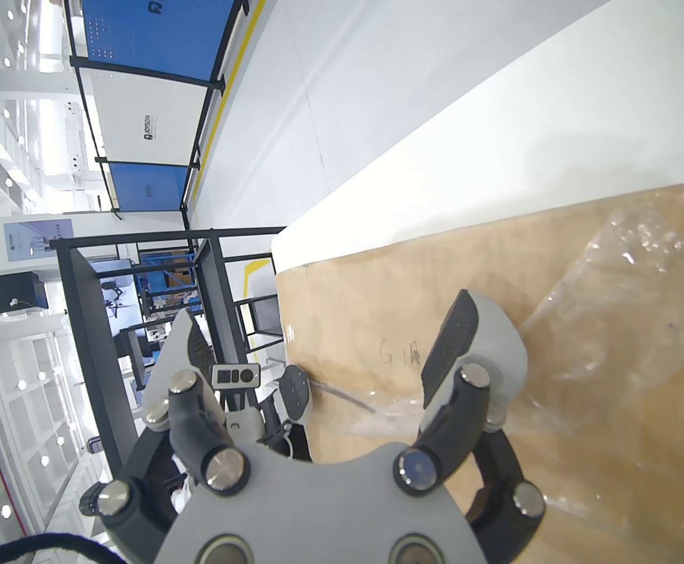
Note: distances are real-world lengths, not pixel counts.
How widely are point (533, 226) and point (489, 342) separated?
5.4cm

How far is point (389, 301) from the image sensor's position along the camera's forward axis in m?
0.17

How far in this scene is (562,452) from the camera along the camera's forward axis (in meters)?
0.10

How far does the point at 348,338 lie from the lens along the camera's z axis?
0.22 m

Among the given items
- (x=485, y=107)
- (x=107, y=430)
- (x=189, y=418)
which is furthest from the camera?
(x=107, y=430)

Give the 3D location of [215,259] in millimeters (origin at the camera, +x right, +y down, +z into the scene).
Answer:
(-326, -60, 726)

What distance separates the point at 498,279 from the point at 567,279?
2.5cm

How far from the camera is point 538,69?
0.20 m

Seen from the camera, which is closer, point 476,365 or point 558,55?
point 476,365

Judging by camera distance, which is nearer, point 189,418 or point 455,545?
point 455,545

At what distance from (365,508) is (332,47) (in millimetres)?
1595

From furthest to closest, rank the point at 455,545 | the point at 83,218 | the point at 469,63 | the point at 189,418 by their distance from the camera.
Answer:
the point at 83,218 → the point at 469,63 → the point at 189,418 → the point at 455,545

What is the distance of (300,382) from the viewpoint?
26.1 centimetres

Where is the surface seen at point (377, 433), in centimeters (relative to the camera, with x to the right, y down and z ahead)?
(3.7, 12.3, 20.6)

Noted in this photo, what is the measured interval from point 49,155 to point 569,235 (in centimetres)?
570.0

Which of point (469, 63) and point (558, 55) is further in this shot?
point (469, 63)

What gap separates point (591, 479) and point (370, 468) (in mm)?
111

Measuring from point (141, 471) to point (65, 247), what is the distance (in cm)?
69.4

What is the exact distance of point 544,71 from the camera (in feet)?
0.63

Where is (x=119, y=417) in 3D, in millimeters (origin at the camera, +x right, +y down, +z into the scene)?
(-524, 337, 625)

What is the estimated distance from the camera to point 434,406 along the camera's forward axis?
8.0cm

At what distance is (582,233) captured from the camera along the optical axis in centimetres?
8.6

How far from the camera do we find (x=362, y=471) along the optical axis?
5.7 centimetres
